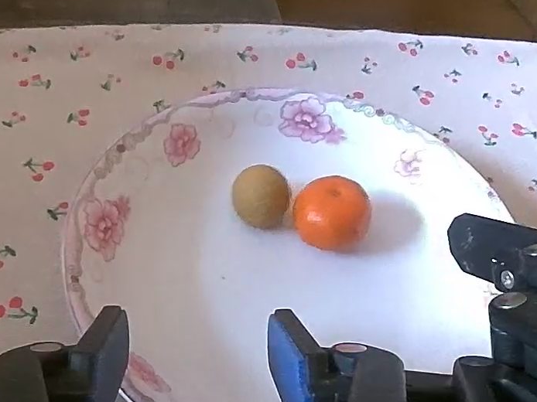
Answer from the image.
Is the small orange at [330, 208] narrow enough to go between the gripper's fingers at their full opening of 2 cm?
no
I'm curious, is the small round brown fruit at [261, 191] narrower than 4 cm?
yes
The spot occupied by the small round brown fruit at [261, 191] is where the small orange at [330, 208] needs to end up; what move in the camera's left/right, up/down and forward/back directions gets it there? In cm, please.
left 2.7 cm / up 0.7 cm / forward 0.8 cm
